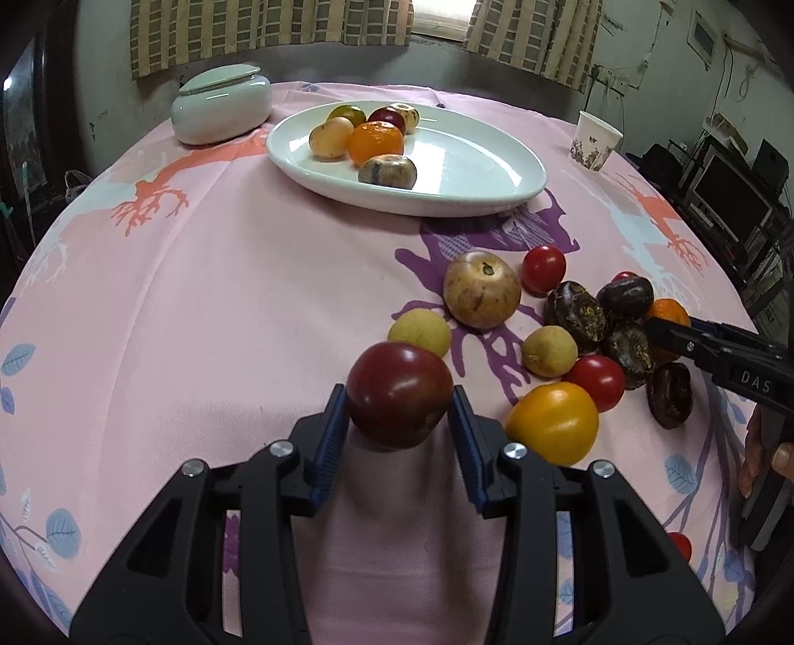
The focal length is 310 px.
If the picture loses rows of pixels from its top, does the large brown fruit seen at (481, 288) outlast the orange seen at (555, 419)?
no
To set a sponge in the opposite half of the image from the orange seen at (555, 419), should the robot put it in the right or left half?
left
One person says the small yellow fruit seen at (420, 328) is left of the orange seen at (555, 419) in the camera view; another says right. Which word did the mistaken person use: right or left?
right
